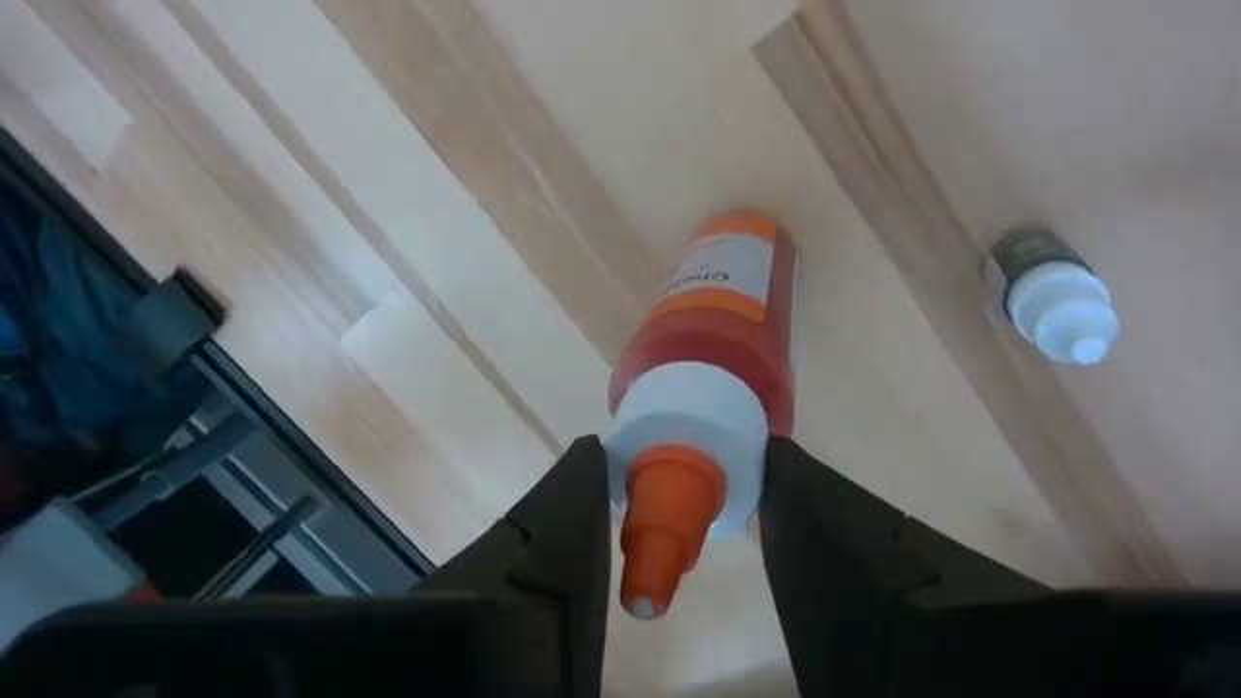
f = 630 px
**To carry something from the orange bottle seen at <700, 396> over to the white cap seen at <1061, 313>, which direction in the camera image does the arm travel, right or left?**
Right.

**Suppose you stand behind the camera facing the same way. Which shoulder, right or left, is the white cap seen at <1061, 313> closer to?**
Right.

